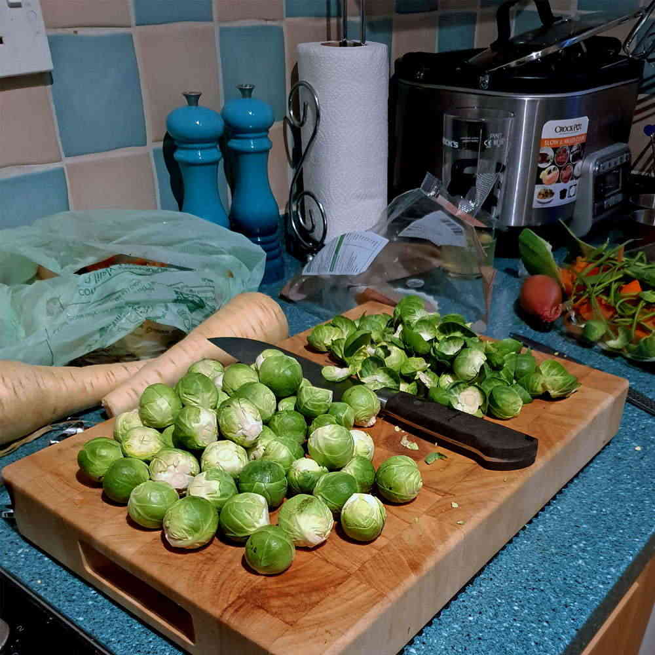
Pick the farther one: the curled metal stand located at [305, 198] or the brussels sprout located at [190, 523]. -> The curled metal stand
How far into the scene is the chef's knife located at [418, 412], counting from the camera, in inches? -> 31.5in
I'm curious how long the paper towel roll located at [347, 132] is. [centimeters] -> 19.4cm
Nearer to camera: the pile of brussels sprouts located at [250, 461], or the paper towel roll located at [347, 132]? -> The pile of brussels sprouts
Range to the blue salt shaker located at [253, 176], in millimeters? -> 1078mm
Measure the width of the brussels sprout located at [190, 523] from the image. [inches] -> 1.4in
